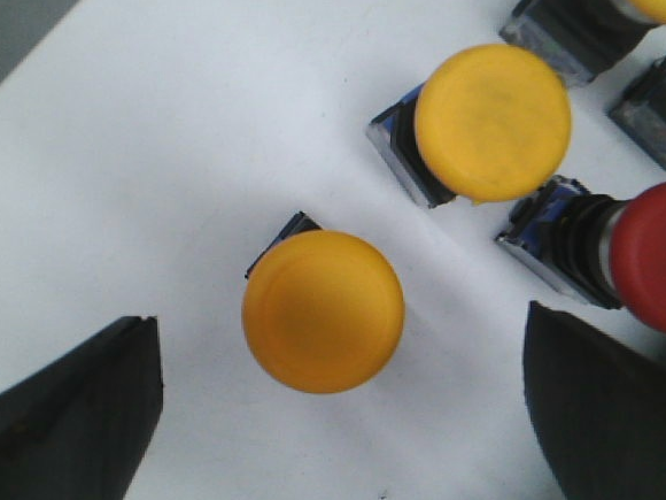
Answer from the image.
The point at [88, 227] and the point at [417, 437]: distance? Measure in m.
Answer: 0.140
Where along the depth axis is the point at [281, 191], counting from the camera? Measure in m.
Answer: 0.203
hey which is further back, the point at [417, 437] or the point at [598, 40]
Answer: point at [417, 437]
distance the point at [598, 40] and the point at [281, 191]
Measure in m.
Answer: 0.113
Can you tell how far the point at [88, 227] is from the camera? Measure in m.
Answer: 0.199
